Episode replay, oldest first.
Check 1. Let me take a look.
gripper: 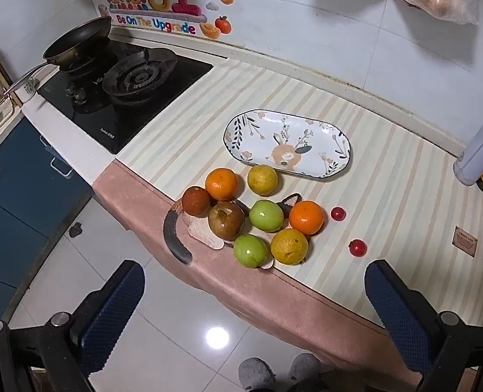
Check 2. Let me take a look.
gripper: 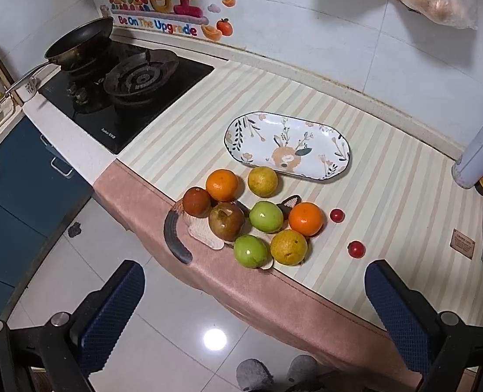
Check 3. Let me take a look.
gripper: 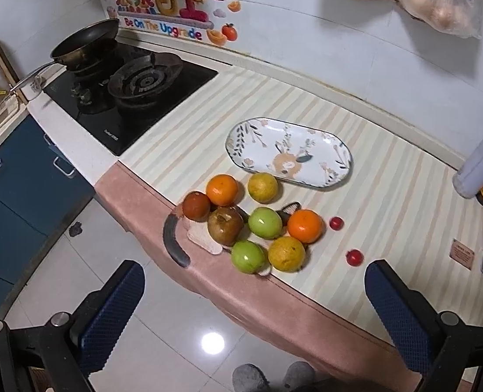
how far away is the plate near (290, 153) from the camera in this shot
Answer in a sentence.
It's 59.1 cm away.
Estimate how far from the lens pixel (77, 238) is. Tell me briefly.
Somewhere near 138.3 cm.
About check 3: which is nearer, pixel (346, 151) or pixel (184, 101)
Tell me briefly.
Pixel (346, 151).
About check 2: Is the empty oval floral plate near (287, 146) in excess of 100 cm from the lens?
No
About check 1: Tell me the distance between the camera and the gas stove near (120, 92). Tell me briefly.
Looks like 68.6 cm.
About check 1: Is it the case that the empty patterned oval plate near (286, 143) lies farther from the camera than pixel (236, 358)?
No
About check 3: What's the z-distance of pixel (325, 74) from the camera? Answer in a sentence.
That's 63.8 cm.
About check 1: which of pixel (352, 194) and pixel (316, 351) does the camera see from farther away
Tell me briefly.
Pixel (352, 194).
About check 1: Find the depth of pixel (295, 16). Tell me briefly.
54.4 cm.
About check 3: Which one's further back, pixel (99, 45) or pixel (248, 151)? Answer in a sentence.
It would be pixel (99, 45).
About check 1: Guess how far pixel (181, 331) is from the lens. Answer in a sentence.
That's 112.0 cm.
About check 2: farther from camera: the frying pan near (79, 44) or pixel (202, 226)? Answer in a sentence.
I think the frying pan near (79, 44).
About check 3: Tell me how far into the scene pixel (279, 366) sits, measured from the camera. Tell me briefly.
Roughly 101.4 cm from the viewpoint.
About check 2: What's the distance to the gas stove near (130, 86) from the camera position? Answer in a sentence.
That's 72.7 cm.
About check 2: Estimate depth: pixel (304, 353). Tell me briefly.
Roughly 103.1 cm from the viewpoint.
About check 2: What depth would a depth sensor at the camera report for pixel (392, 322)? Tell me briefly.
Around 8.3 cm.
